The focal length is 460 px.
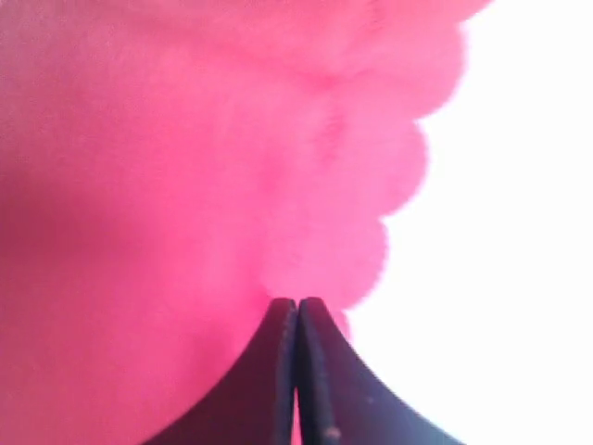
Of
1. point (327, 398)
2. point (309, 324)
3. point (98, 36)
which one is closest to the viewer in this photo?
point (327, 398)

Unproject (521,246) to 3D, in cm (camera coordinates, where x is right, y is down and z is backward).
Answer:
(8.5, 1.6, -17.3)

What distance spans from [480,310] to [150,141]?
0.139m

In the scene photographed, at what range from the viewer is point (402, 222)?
0.172 metres

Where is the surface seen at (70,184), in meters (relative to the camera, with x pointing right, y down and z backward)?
(-0.081, -0.007, -0.167)

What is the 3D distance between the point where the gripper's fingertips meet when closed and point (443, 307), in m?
0.076

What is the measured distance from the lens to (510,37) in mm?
166

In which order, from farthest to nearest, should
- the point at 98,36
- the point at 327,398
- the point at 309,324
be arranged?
the point at 98,36 > the point at 309,324 > the point at 327,398

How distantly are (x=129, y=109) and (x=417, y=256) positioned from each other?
0.120 m

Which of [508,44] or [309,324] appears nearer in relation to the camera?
[309,324]

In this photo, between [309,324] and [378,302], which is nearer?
[309,324]

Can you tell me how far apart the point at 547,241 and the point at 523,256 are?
10 mm

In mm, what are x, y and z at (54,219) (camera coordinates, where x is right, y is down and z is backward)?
(-87, 5, -166)

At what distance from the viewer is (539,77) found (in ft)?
0.550

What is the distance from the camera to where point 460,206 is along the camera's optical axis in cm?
17.1

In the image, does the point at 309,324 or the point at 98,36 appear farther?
the point at 98,36

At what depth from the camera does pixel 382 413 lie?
6.9 centimetres

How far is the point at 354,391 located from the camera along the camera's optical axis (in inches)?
2.95

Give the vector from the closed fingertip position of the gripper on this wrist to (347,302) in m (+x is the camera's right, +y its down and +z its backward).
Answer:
(0.018, 0.003, -0.052)

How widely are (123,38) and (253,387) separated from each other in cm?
13.9

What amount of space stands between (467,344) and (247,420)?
132 millimetres

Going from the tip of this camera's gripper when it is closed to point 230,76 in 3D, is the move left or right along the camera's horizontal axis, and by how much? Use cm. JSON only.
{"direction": "left", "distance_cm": 2.6}

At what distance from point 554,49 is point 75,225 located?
18.5 cm

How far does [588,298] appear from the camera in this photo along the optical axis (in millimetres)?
175

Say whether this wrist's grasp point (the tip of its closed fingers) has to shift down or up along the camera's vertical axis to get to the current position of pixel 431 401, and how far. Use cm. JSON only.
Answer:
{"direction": "down", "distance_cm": 4.1}

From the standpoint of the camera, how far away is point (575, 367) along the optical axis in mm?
177

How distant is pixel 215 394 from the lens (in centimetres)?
7.4
